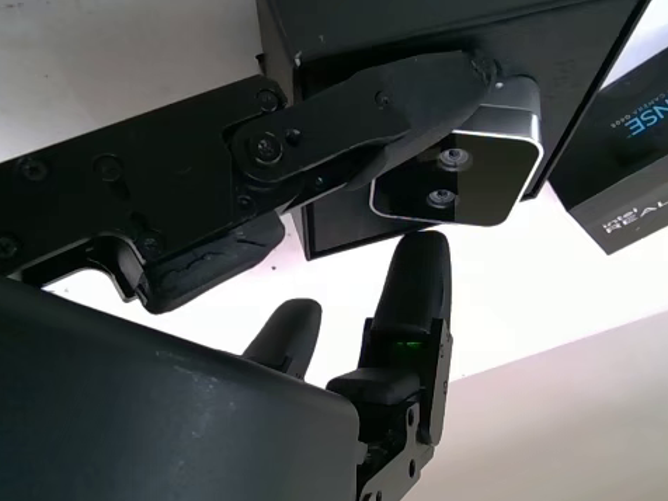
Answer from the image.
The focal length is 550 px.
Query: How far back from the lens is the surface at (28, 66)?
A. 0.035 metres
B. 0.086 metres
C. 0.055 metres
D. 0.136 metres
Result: D. 0.136 metres
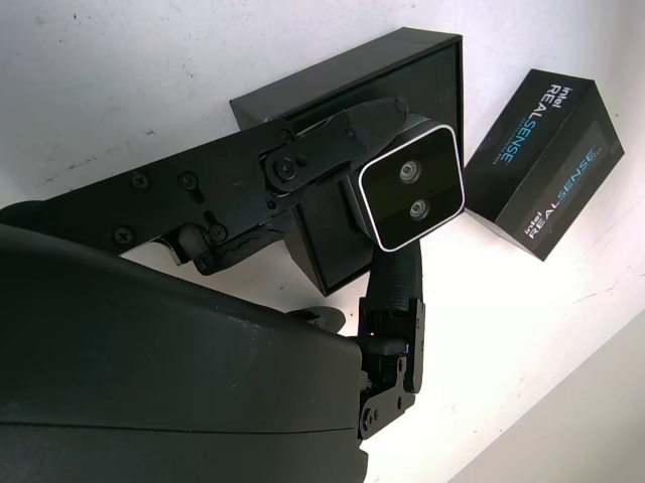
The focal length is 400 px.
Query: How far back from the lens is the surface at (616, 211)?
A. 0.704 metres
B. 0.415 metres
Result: B. 0.415 metres
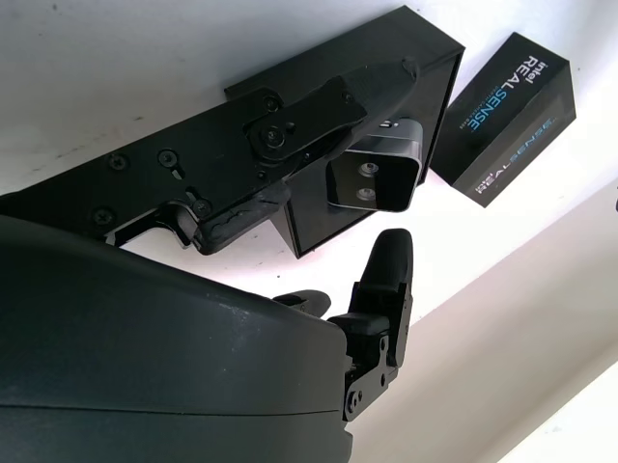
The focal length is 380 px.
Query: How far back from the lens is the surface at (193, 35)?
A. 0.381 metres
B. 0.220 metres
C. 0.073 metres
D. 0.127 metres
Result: D. 0.127 metres
